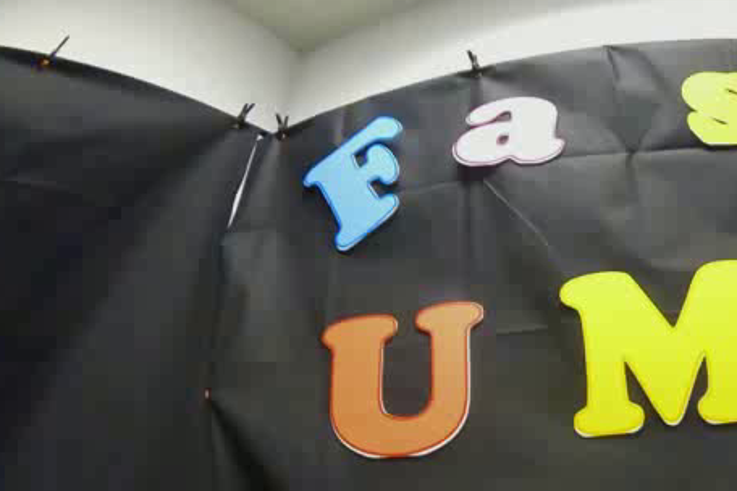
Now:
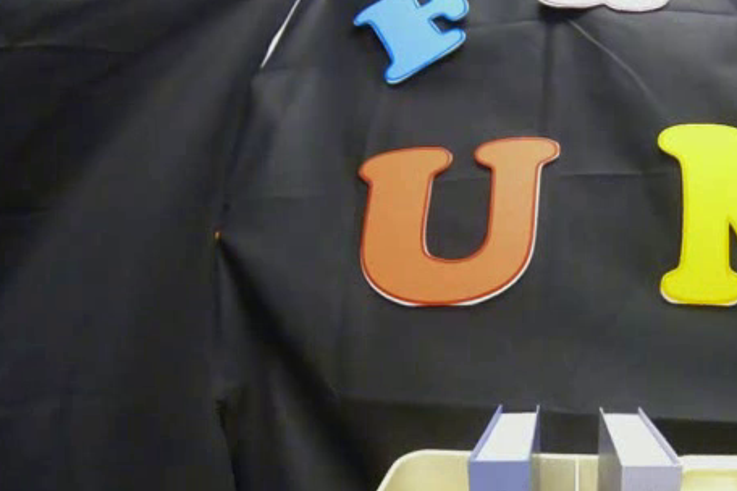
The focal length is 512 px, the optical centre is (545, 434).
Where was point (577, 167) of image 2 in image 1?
[498, 326]
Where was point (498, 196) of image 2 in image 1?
[437, 358]
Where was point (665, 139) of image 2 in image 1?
[565, 293]
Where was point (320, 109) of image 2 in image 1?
[283, 273]
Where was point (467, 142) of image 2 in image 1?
[408, 308]
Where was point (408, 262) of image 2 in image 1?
[370, 420]
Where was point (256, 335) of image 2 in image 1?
[248, 480]
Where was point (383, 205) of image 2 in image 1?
[345, 370]
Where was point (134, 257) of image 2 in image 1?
[141, 411]
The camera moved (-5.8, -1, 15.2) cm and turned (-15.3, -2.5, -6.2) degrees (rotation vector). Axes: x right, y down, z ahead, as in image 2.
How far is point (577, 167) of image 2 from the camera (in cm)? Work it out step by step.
Same point in image 1: (498, 326)
Lens distortion: too large to triangulate
Depth by eye ≈ 62.1 cm
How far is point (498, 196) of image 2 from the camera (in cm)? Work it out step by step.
Same point in image 1: (437, 358)
Lens distortion: too large to triangulate
Depth by eye ≈ 64.0 cm
